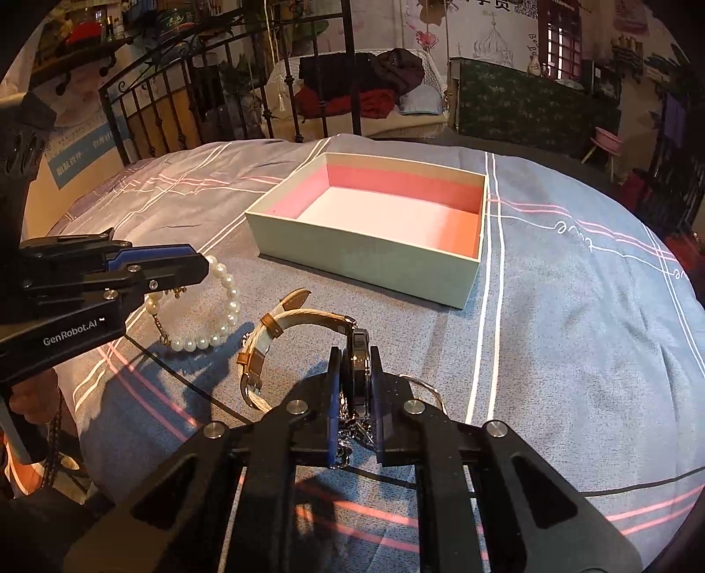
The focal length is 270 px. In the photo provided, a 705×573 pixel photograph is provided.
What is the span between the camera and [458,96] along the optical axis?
5.908 feet

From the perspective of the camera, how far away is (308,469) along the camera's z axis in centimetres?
12.1

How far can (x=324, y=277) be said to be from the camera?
22.8 centimetres

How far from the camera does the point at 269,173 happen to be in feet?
1.44

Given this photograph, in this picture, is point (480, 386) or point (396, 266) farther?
point (396, 266)

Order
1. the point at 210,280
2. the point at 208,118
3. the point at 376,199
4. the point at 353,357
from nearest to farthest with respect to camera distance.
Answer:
the point at 353,357 < the point at 210,280 < the point at 376,199 < the point at 208,118

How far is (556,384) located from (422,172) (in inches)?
9.74

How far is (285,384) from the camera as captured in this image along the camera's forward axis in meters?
0.16

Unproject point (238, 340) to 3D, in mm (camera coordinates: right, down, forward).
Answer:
(-84, 41, 186)

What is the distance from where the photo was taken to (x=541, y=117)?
5.420 ft

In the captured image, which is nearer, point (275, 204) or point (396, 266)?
point (396, 266)

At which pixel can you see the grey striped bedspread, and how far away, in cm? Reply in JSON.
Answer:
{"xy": [573, 309], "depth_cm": 17.6}

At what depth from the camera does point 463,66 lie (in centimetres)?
156.3

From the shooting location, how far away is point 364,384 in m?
0.10

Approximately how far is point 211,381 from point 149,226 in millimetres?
350

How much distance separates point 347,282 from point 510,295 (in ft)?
0.45

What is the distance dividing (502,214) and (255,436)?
321 millimetres

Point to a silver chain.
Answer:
(350, 434)

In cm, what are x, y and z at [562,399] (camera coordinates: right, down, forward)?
(13.9, 7.5, 12.6)
